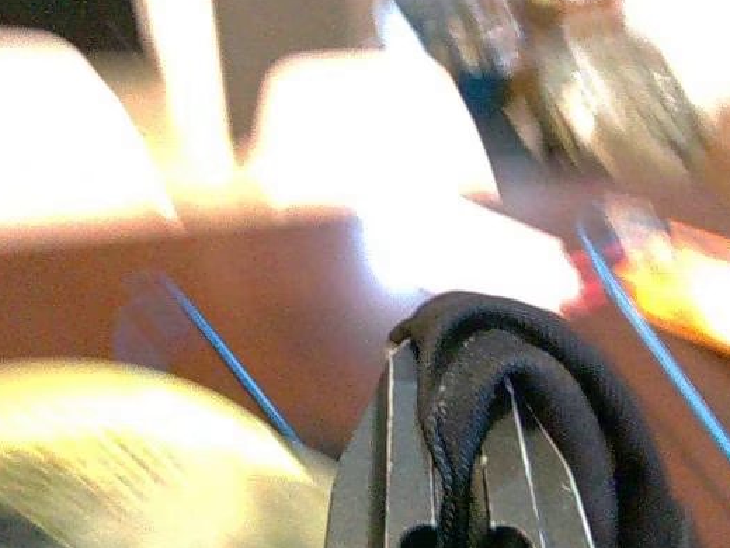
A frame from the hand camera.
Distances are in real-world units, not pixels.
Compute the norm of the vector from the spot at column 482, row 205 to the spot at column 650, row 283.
I get 0.212 m.
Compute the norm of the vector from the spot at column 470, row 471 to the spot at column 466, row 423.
I get 0.006 m.
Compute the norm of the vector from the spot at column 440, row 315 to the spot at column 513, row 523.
I get 0.037 m.
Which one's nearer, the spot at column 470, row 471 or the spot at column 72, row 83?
The spot at column 470, row 471 is in front.
